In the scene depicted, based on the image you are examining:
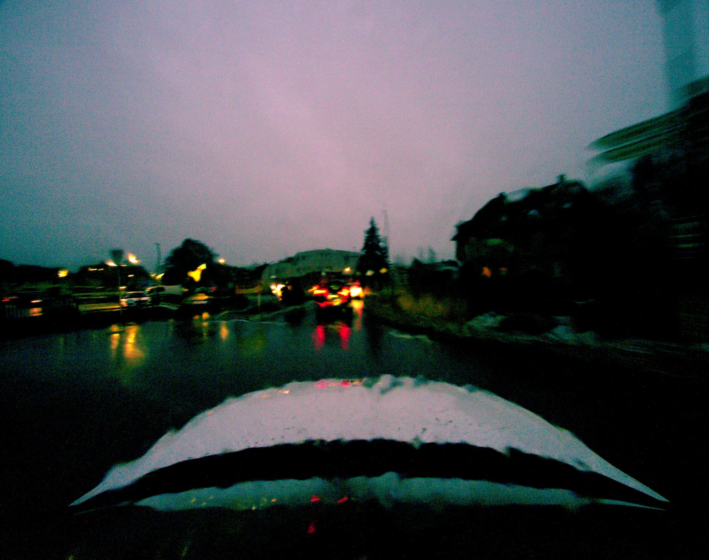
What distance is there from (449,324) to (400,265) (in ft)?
68.2

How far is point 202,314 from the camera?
1912cm

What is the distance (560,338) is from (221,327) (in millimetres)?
12951

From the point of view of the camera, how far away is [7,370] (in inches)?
207

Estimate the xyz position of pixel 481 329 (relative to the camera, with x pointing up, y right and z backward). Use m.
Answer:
(-1.33, 3.20, -6.97)

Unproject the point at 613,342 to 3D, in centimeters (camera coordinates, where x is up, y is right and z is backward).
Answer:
(-124, 500, -522)

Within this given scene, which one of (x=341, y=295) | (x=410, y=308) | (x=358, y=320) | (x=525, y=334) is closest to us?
(x=525, y=334)

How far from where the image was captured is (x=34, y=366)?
215 inches

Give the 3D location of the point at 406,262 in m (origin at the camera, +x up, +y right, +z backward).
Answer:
(1.70, 4.95, -28.21)

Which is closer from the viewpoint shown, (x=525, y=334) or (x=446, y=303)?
(x=525, y=334)

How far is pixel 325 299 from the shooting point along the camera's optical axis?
13.3 meters

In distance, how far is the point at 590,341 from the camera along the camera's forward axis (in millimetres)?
5282

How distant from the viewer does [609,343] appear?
16.9 feet

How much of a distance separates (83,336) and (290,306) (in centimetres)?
1006

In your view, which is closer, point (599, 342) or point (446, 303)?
point (599, 342)

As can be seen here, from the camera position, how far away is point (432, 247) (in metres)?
22.3

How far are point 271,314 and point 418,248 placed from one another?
53.8ft

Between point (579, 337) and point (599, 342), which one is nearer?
point (599, 342)

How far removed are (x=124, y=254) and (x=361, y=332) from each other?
50.8 feet

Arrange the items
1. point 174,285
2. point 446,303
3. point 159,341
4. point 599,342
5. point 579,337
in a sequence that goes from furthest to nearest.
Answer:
point 174,285 → point 446,303 → point 159,341 → point 579,337 → point 599,342

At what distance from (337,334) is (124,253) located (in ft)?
42.7

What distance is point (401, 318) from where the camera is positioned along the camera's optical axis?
959 centimetres

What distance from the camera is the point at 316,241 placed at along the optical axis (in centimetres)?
4158
